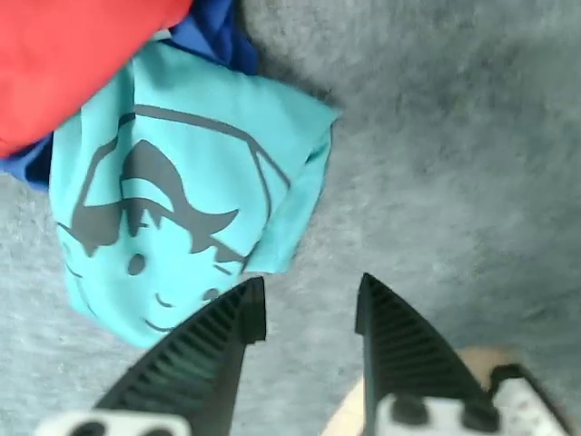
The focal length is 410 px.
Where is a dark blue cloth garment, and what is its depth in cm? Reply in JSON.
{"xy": [209, 34], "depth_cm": 18.8}
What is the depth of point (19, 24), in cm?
15.6
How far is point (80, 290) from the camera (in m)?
0.200
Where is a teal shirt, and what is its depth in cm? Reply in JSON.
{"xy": [188, 172], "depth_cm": 17.7}
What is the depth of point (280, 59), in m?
0.217
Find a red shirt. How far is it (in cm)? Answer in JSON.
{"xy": [64, 47], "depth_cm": 15.7}
